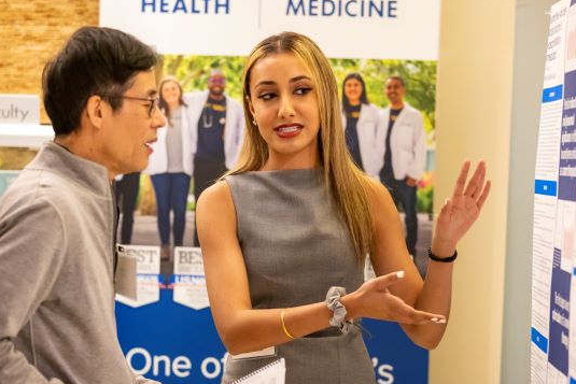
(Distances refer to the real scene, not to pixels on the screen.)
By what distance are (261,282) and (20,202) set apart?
709 mm

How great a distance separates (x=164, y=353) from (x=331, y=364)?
59.2 inches

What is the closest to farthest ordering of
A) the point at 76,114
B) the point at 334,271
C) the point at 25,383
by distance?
the point at 25,383 → the point at 76,114 → the point at 334,271

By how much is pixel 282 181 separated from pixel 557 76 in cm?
74

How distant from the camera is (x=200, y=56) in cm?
337

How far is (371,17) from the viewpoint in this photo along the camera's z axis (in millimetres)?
3299

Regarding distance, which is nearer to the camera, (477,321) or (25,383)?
(25,383)

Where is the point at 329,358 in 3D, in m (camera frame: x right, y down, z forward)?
(0.10, 0.42, 2.02)

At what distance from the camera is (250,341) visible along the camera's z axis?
196cm

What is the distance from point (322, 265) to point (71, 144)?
0.69 meters

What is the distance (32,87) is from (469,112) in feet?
6.63

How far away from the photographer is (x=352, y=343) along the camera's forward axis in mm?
2056

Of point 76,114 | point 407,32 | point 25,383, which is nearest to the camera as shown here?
point 25,383

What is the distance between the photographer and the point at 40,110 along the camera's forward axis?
3.78 m

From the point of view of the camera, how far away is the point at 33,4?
3.79 meters

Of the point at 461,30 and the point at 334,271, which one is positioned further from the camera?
the point at 461,30

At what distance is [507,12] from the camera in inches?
146

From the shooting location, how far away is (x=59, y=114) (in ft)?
5.61

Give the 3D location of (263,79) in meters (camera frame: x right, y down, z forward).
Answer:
(-0.06, -0.29, 2.12)

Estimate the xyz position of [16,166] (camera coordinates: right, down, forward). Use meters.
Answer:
(-1.16, -0.11, 3.54)

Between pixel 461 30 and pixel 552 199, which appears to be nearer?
pixel 552 199

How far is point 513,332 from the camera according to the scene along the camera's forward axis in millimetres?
2197

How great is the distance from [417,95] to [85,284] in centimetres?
205
